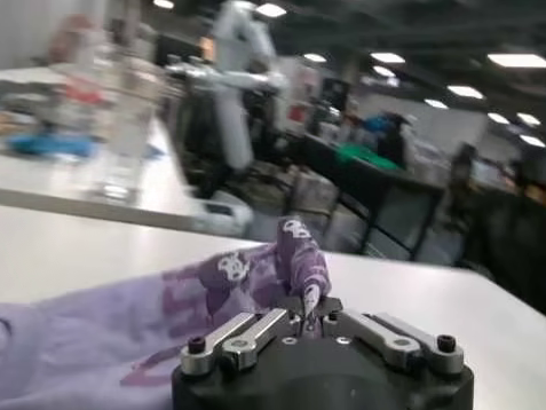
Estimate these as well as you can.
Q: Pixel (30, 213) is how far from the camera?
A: The camera's distance to pixel (30, 213) comes out to 0.46 meters.
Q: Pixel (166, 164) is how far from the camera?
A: The camera's distance to pixel (166, 164) comes out to 0.86 meters.
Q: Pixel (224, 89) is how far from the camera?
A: The camera's distance to pixel (224, 89) comes out to 2.10 meters.
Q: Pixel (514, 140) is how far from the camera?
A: The camera's distance to pixel (514, 140) comes out to 5.11 meters.
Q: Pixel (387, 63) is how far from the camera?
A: The camera's distance to pixel (387, 63) comes out to 6.14 meters.
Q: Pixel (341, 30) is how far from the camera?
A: The camera's distance to pixel (341, 30) comes out to 6.44 meters.
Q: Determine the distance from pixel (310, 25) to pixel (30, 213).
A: The Euclidean distance from pixel (310, 25) to pixel (30, 213) measures 7.07 meters.
